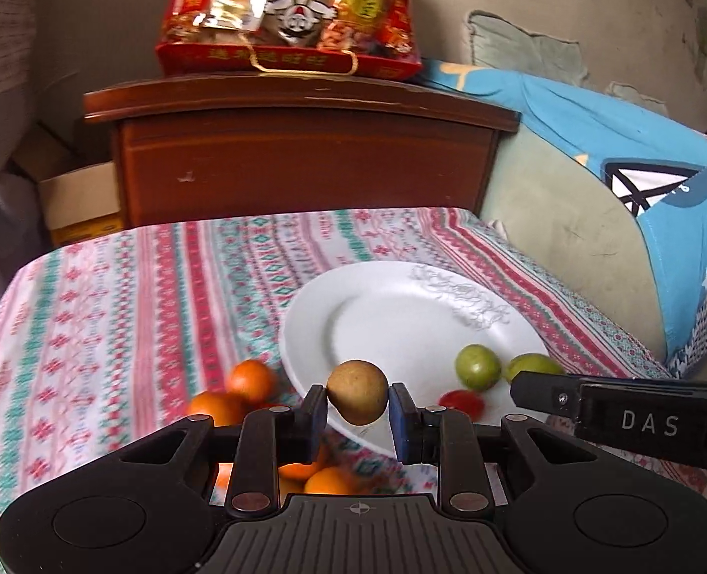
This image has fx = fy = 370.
1. Does the oranges located at x=251, y=381 lie farther from the camera than pixel x=399, y=334?
Nope
2. How far apart, point to point, are the red snack package located at x=291, y=14 and the blue sailboat cover located at x=660, y=199? (Unit: inches) Just the number.
20.0
3. From the camera's point of view, which is nearer: pixel x=438, y=343 or pixel x=246, y=22?
pixel x=438, y=343
4. Okay, the white plate located at x=400, y=318 versus the dark wooden cabinet located at x=306, y=159: which one's closer to the camera?
white plate
